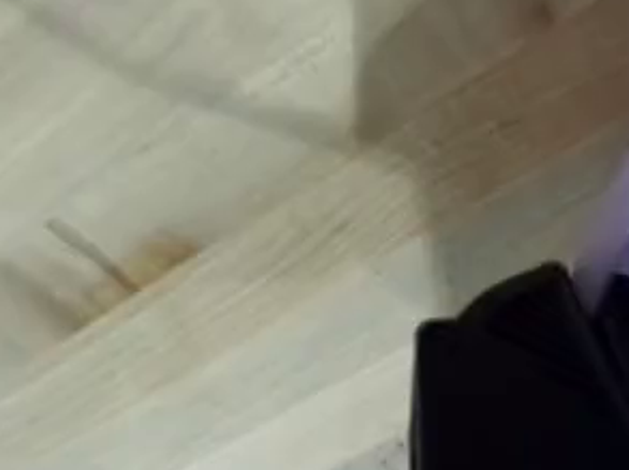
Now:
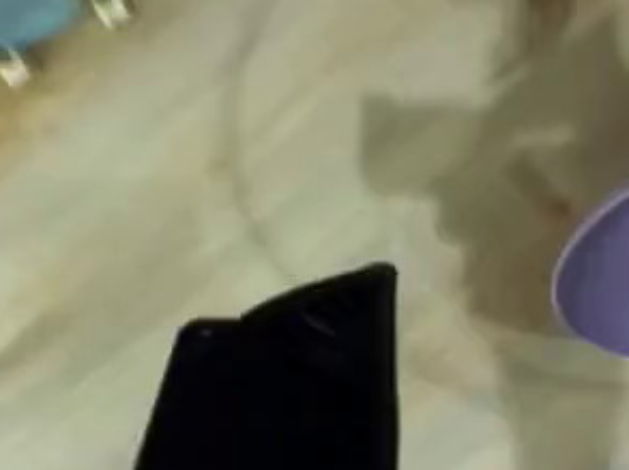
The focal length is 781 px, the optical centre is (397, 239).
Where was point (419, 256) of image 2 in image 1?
[305, 90]
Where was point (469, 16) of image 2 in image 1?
out of view
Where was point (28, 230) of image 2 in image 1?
out of view
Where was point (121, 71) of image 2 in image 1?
out of view
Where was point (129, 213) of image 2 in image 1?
out of view
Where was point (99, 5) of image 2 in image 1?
out of view
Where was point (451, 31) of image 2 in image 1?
out of view
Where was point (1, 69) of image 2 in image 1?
out of view
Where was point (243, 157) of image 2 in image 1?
out of view
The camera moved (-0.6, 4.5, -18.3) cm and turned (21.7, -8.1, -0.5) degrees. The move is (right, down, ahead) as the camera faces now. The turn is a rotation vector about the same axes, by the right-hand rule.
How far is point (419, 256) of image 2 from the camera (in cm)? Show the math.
In image 1: (305, 90)
Lens distortion: small
With the camera's turn undone = (305, 90) rotated by (-21.7, 8.1, 0.5) degrees = (417, 390)
Disparity in y = 390 - 256 = 134 px
Pixels from centre = 390 - 239 = 151 px
Depth = (focal length * move down - pixels from centre * move ahead) / disparity = (781 * 4.5 - 151 * (-18.3)) / 134 = (3514.5 - (-2763.3)) / 134 = 6277.8 / 134 = 46.8 cm
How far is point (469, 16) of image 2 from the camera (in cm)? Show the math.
In image 1: out of view, so can't triangulate
Depth by eye ≈ 44.2 cm
